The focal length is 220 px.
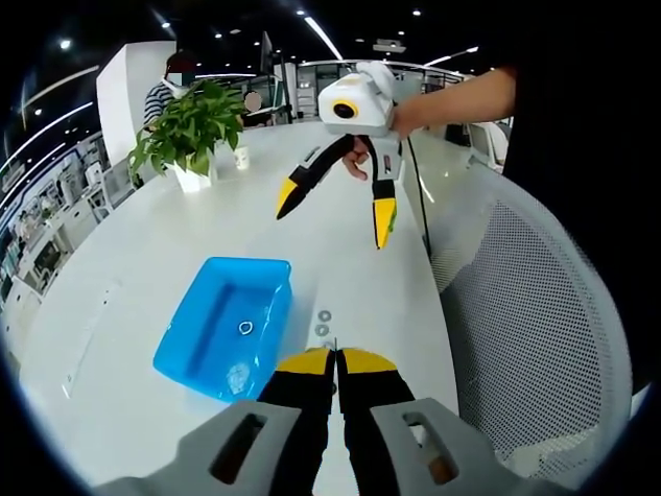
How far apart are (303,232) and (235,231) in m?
0.14

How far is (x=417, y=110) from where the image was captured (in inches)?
9.30

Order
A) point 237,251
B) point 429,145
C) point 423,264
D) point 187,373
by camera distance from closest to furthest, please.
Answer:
1. point 187,373
2. point 423,264
3. point 237,251
4. point 429,145

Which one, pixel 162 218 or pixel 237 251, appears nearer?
pixel 237 251

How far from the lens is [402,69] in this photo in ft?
13.44

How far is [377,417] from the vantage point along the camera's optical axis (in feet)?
0.16

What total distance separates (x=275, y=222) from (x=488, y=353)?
40.3cm

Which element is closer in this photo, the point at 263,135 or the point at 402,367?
the point at 402,367

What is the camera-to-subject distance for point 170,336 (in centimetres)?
17.8

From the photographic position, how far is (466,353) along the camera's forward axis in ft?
0.69

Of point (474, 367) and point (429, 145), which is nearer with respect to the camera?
point (474, 367)

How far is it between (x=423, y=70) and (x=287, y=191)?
6432 mm

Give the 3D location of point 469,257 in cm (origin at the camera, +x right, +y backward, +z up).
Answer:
(20.0, -27.2, -1.3)

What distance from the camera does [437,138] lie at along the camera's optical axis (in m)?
4.03

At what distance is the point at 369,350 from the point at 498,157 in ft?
6.31

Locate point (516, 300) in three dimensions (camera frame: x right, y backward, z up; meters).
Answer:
(0.203, -0.172, -0.057)

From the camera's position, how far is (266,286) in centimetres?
27.5

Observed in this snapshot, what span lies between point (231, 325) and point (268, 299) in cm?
6.1

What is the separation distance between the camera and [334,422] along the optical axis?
0.517ft

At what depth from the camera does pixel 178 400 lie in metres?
0.16

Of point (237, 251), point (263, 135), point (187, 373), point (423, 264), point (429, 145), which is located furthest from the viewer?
point (429, 145)

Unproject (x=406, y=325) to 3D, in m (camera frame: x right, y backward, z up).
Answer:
(0.089, -0.236, -0.090)

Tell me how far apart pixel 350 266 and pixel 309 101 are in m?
6.22
